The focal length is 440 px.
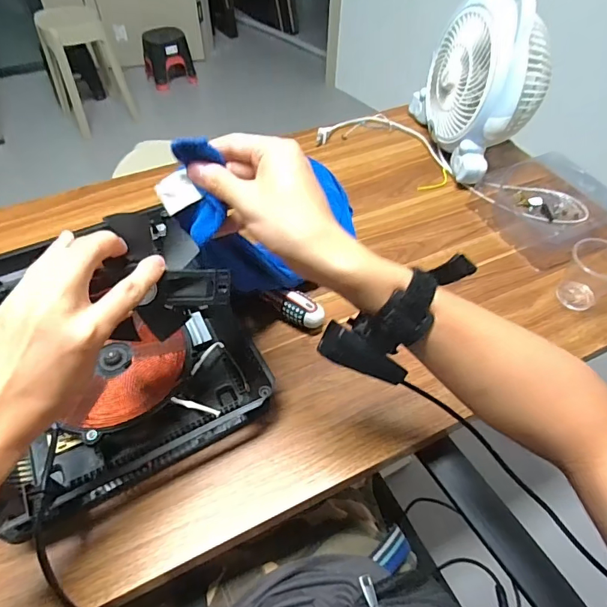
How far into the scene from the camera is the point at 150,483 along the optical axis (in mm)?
436

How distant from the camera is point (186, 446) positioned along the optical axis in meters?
0.45

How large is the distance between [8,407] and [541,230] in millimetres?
708

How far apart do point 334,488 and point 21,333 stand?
1.036 feet

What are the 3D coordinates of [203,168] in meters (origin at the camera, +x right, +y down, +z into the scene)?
(-0.075, -0.101, 0.335)

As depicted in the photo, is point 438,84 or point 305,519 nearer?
point 305,519

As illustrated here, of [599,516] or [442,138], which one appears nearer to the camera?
[599,516]

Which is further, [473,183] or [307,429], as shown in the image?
[473,183]

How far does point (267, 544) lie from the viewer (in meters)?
0.52

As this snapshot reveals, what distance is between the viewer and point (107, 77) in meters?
2.43

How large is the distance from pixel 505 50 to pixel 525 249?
0.28 metres

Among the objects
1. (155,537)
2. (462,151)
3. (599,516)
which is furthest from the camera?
(462,151)

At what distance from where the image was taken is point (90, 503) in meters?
0.42

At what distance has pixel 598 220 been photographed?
2.315 feet

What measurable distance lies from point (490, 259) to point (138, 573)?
0.57 meters

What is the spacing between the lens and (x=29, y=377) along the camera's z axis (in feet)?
0.85

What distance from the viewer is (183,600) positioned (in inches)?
18.64

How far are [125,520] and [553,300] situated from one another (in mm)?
582

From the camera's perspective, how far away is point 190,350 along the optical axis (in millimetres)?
466

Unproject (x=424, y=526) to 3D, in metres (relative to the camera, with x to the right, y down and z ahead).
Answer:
(0.203, 0.376, 0.732)

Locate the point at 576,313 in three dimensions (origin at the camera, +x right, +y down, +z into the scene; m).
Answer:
(0.365, 0.015, 0.590)

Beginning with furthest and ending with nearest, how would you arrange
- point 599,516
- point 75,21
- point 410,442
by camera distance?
point 75,21 > point 410,442 > point 599,516

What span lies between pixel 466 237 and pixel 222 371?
1.377 ft
